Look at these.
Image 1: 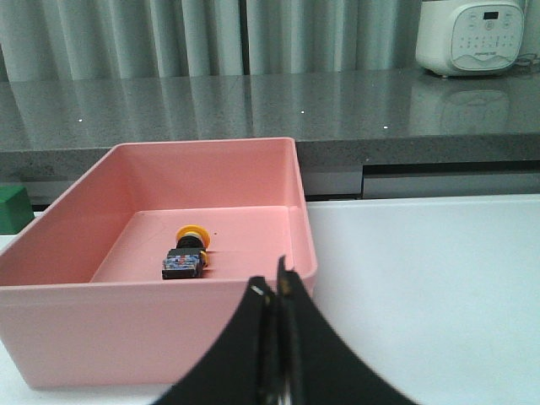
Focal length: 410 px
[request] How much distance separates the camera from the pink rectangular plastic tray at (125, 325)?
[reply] 29 centimeters
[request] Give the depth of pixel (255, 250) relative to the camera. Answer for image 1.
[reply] 49 centimeters
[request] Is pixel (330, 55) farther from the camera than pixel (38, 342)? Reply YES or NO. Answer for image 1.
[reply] YES
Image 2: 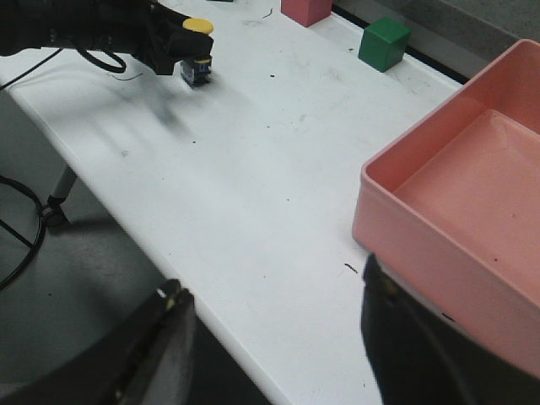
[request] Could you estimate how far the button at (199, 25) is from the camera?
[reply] 51 centimeters
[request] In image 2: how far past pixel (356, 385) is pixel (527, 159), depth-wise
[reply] 16 centimeters
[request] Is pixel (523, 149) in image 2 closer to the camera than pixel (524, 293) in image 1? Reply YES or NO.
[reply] NO
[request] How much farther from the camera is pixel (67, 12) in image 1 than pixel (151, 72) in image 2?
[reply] 51 centimeters
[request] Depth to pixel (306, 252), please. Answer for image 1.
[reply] 32 centimeters
